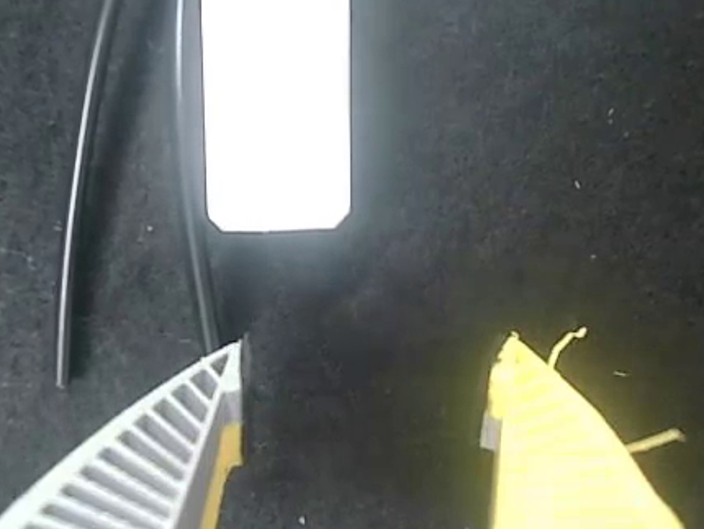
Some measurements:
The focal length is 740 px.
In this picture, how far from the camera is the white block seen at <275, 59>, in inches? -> 4.2 inches, roughly.
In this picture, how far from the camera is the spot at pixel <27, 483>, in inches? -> 5.6 inches, roughly.
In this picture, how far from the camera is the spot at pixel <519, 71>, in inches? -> 5.4 inches, roughly.
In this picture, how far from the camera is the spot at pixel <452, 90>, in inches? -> 5.4 inches, roughly.
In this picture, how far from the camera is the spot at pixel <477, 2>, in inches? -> 5.3 inches, roughly.
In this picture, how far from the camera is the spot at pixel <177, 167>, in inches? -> 5.4 inches, roughly.
